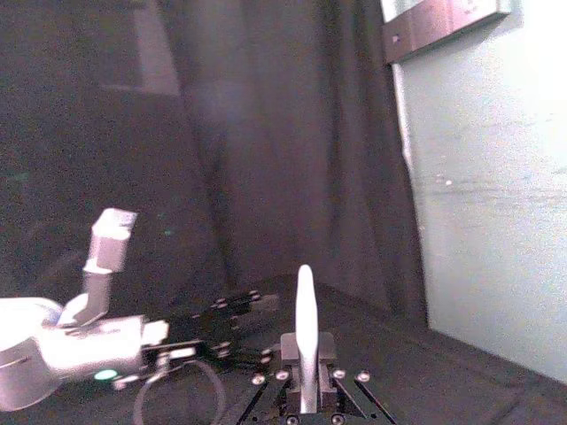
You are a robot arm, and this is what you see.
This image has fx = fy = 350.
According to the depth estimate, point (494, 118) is 66 cm from the camera.
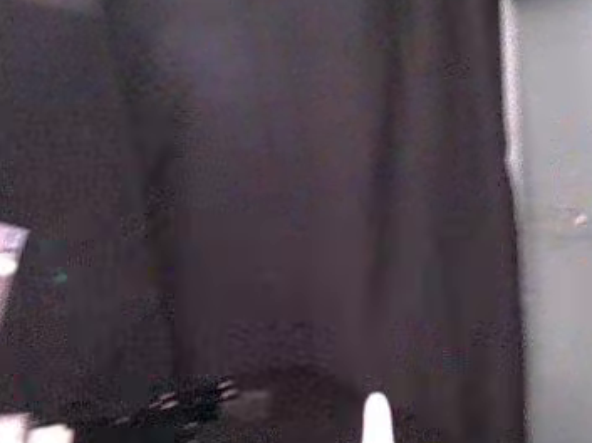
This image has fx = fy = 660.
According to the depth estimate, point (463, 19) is 88 cm from the camera.
